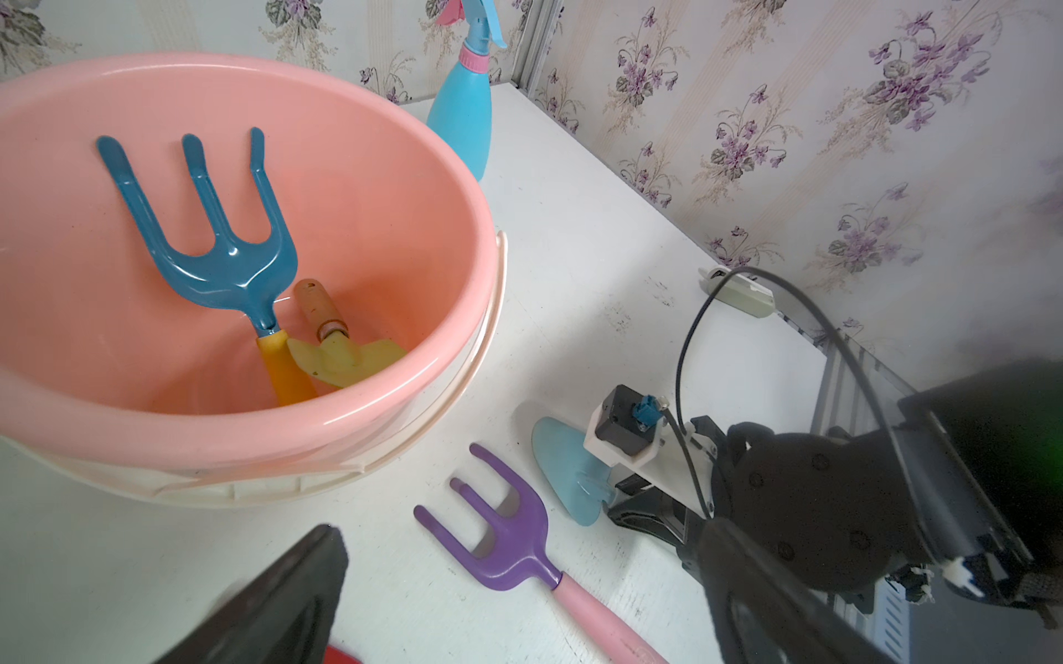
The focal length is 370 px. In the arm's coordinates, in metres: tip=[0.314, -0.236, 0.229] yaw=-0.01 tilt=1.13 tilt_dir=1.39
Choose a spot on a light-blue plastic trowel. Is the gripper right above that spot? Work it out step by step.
Light-blue plastic trowel: pixel (577, 476)
Spot straight below the gripper: (426, 589)
Offset right in the image ≈ 0.122 m
Offset up in the image ≈ 0.081 m
Image right, in the arm's axes = (cos(yaw), sin(yaw)) = (cos(-0.01), sin(-0.01)) = (1.000, -0.010)
Image up, in the arm's axes = (-sin(yaw), cos(yaw)) = (0.010, 1.000)
Move = offset right · image right + offset up · image up = 0.122 · (1.000, -0.010) + 0.081 · (0.010, 1.000) = (0.123, 0.080) m
Goal = tip + move = (0.314, -0.236) + (0.123, 0.080) = (0.437, -0.156) m
Length of the move = √(0.123² + 0.080²) = 0.147 m
Lined up (within 0.02 m)? 0.147 ≥ 0.02, so no
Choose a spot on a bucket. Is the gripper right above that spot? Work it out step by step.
Bucket: pixel (385, 227)
Spot straight below the gripper: (426, 589)
Offset right in the image ≈ -0.072 m
Offset up in the image ≈ 0.204 m
Image right, in the arm's axes = (cos(yaw), sin(yaw)) = (cos(-0.01), sin(-0.01)) = (1.000, -0.010)
Image up, in the arm's axes = (-sin(yaw), cos(yaw)) = (0.010, 1.000)
Move = offset right · image right + offset up · image up = -0.072 · (1.000, -0.010) + 0.204 · (0.010, 1.000) = (-0.070, 0.205) m
Goal = tip + move = (0.314, -0.236) + (-0.070, 0.205) = (0.244, -0.031) m
Length of the move = √((-0.070)² + 0.205²) = 0.217 m
Lined up (within 0.02 m)? 0.217 ≥ 0.02, so no
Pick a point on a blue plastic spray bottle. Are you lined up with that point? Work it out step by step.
Blue plastic spray bottle: pixel (459, 116)
Spot straight below the gripper: (426, 589)
Offset right in the image ≈ -0.034 m, ignoring height (the point only appears right of the landing spot because of the viewpoint)
Offset up in the image ≈ 0.412 m
Image right, in the arm's axes = (cos(yaw), sin(yaw)) = (cos(-0.01), sin(-0.01)) = (1.000, -0.010)
Image up, in the arm's axes = (-sin(yaw), cos(yaw)) = (0.010, 1.000)
Move = offset right · image right + offset up · image up = -0.034 · (1.000, -0.010) + 0.412 · (0.010, 1.000) = (-0.030, 0.412) m
Goal = tip + move = (0.314, -0.236) + (-0.030, 0.412) = (0.284, 0.176) m
Length of the move = √((-0.030)² + 0.412²) = 0.413 m
Lined up (within 0.02 m)? 0.413 ≥ 0.02, so no
